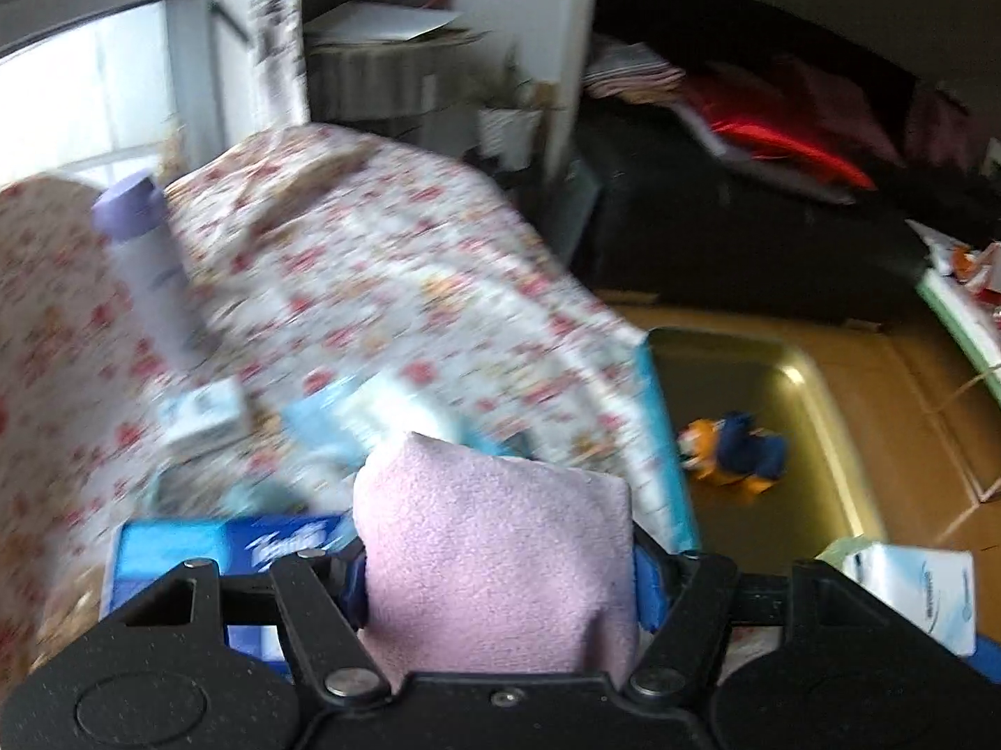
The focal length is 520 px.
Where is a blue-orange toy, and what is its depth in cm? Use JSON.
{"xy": [726, 452], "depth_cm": 36.8}
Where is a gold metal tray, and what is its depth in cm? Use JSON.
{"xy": [706, 373], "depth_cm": 48.8}
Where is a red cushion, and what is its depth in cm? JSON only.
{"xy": [757, 121], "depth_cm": 85.4}
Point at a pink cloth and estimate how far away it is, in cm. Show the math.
Position in the image: (497, 562)
Opposite edges: (367, 560), (630, 557)
Apparent size = √((630 − 367)² + (560 − 557)²) = 263 px
Actual size ≈ 6.0 cm
Depth = focal length × actual size ÷ apparent size = 520 × 6.0 ÷ 263 = 11.9 cm
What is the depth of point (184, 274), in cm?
36.2
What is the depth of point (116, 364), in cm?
37.1
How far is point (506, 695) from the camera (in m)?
0.058
